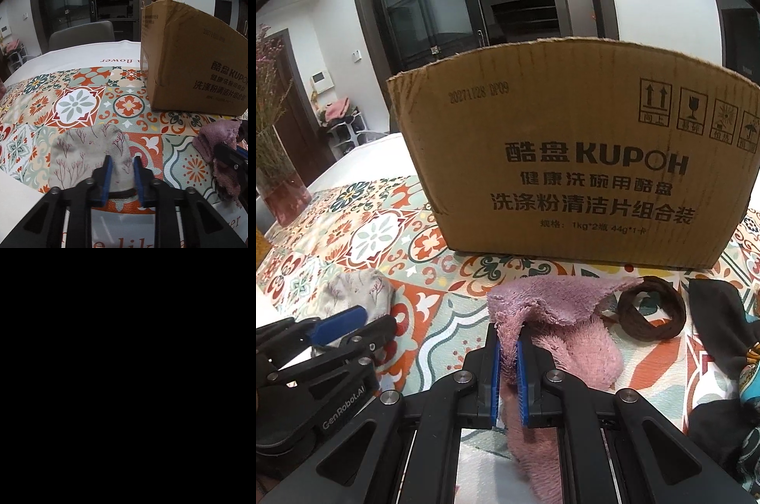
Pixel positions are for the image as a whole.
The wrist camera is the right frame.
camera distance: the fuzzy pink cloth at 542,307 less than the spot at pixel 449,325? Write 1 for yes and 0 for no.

1

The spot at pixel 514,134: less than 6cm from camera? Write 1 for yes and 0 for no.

0

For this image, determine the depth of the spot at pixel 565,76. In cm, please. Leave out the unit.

8.7

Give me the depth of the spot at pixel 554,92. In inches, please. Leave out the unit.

3.7

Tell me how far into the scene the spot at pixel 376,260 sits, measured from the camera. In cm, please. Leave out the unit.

22.9

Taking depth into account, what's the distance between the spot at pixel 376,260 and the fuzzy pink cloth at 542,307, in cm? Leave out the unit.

19.6

